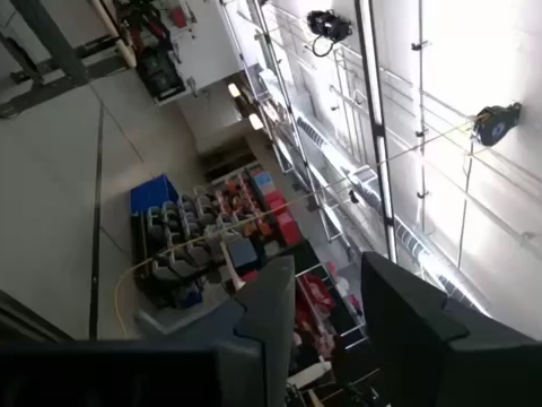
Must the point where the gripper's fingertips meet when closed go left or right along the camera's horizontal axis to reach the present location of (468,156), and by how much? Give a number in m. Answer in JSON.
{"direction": "right", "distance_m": 1.660}

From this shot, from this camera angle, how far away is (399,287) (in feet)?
0.25

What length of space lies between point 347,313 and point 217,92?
3894 mm

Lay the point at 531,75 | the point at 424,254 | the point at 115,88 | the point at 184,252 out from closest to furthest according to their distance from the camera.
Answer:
the point at 531,75
the point at 184,252
the point at 424,254
the point at 115,88

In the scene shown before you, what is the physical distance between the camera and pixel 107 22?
212.8 centimetres

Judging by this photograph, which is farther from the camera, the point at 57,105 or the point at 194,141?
the point at 194,141

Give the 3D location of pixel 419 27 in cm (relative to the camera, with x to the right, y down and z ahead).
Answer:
(121.4, -143.4, 290.1)

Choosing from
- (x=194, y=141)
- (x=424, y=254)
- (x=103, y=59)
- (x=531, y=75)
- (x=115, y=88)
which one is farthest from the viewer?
(x=194, y=141)

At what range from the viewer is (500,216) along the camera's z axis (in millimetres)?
2936

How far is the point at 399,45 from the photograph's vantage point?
3.25m

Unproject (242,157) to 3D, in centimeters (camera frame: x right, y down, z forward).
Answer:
(-44.6, -72.7, 588.9)

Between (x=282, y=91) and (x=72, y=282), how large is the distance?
13.982 ft

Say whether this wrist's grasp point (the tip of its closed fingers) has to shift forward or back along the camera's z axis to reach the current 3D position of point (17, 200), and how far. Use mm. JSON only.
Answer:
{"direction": "forward", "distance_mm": 1999}

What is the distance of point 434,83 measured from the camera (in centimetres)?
302.2

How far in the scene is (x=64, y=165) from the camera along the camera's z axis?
2.86 metres

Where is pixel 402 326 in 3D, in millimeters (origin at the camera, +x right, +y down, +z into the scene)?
(27, 25, 73)

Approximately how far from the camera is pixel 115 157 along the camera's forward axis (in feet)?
13.41

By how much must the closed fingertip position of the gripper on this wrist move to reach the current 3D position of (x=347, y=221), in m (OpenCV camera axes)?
(1.181, 0.254, 5.543)

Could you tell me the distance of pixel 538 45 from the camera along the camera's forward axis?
6.677 feet

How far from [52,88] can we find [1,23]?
18.41 inches

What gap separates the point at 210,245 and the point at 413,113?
2273 mm

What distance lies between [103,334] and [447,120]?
3054 mm

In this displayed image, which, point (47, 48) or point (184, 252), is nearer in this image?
point (47, 48)

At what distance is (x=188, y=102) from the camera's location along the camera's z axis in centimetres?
570.3

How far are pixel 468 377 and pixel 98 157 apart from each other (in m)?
3.97

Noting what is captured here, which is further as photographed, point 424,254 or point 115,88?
point 115,88

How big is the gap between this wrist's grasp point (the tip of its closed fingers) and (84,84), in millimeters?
2778
